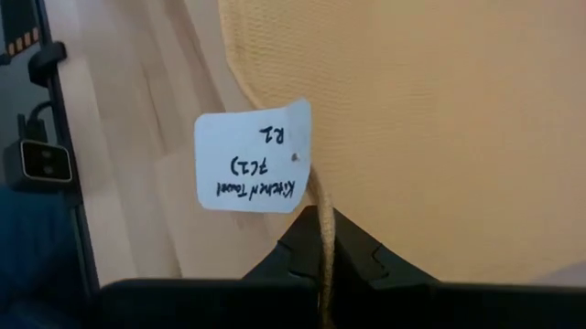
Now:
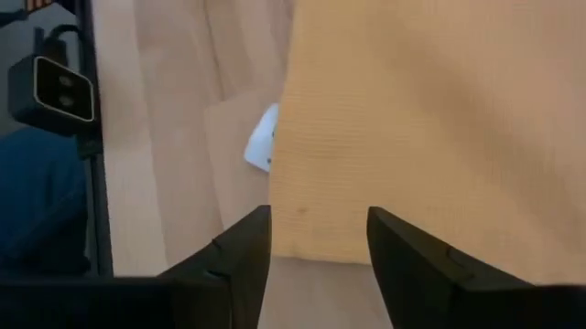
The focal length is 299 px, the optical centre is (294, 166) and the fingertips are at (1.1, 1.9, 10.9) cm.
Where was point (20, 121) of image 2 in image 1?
[15, 190]
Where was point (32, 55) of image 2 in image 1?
[18, 140]
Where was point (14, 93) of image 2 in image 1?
[9, 171]
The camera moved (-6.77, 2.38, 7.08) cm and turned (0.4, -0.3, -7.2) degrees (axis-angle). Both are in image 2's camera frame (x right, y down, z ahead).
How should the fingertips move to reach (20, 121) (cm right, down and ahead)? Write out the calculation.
Match in image 1: (15, 190)
Lens distortion: small
Without the rotation = (15, 190) rotated by (-0.4, 0.3, 7.2) degrees = (17, 157)
Shift in y = 157 - 121 = 36 px
Pixels from centre = 157 - 166 = -9 px
Depth = (focal length · move down - pixels from centre · move ahead) / shift = (299 · 2.38 - (-9) · 7.08) / 36 = (711.62 - (-63.72)) / 36 = 775.34 / 36 = 21.5 cm
Right of the camera ≈ -20.0 cm
Down from the camera ≈ -3.4 cm
Offset = (right, down, depth) - fingertips = (-20.0, -3.4, 21.5) - (1.1, 1.9, 10.9) = (-21.1, -5.3, 10.6) cm
Would closing now pinch that exact spot? no
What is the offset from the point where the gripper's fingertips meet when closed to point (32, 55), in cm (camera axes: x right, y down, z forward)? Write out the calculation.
Match in image 1: (18, 140)
Lens distortion: small
Without the rotation = (18, 140) rotated by (-0.4, 0.3, 7.2) degrees = (26, 108)
Shift in y = 108 - 55 = 53 px
Pixels from centre = 108 - 166 = -58 px
Depth = (focal length · move down - pixels from centre · move ahead) / shift = (299 · 2.38 - (-58) · 7.08) / 53 = (711.62 - (-410.64)) / 53 = 1122.26 / 53 = 21.2 cm
Right of the camera ≈ -18.8 cm
Down from the camera ≈ -8.0 cm
Offset = (right, down, depth) - fingertips = (-18.8, -8.0, 21.2) - (1.1, 1.9, 10.9) = (-19.9, -9.9, 10.3) cm
Would closing now pinch that exact spot? no
